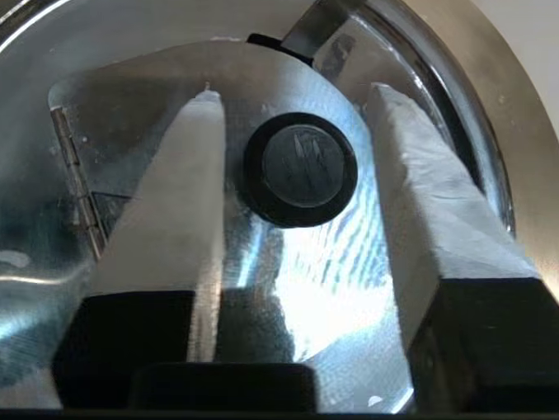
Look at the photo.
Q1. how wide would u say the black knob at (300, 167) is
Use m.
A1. The black knob at (300, 167): about 0.043 metres.

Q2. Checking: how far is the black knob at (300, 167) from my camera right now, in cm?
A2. Its depth is about 19.8 centimetres.

